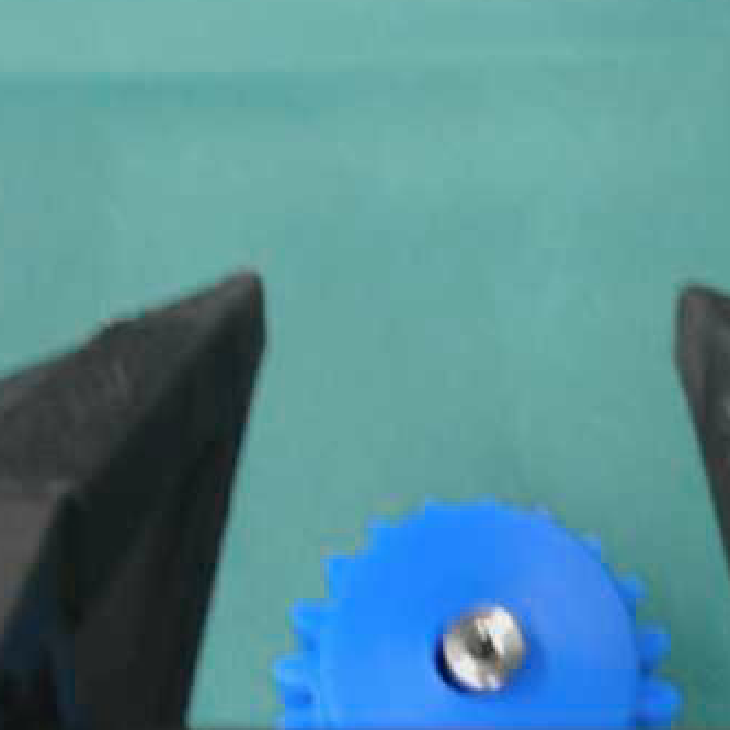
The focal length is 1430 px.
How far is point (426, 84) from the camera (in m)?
0.336
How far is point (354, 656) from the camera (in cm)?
21.5
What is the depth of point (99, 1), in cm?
34.7
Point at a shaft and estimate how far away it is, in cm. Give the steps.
Pixel: (483, 645)
Endpoints: (452, 680), (514, 618)
Span in pixels = √((514 − 452)² + (680 − 618)²) = 88 px
Physical span ≈ 1.3 cm
Depth = focal length × physical span / span in pixels = 1430 × 1.3 / 88 = 21.1 cm
